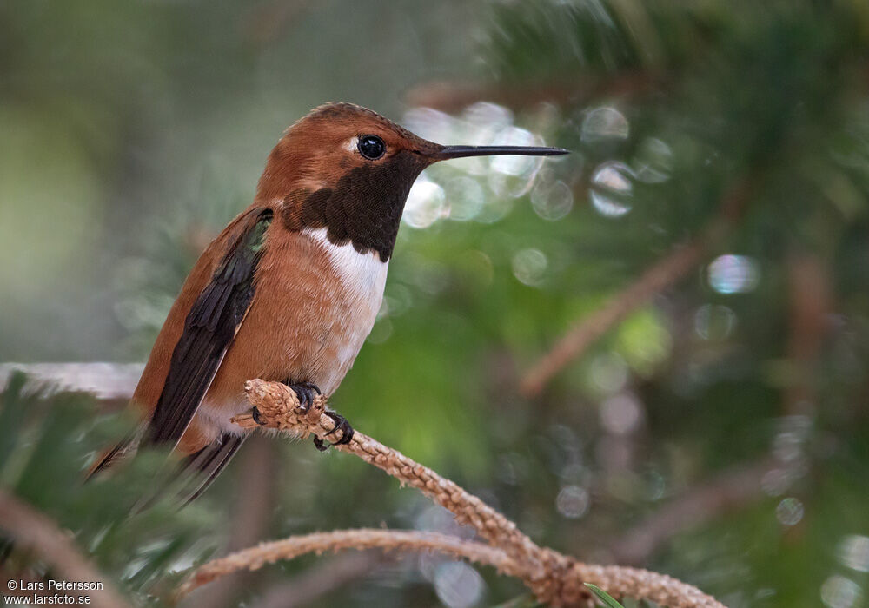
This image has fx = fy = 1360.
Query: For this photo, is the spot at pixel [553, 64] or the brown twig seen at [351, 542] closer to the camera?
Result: The brown twig seen at [351, 542].
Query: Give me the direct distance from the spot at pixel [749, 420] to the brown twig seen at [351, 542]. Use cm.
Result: Approximately 7.9 cm.
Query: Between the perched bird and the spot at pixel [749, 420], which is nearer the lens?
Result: The perched bird.
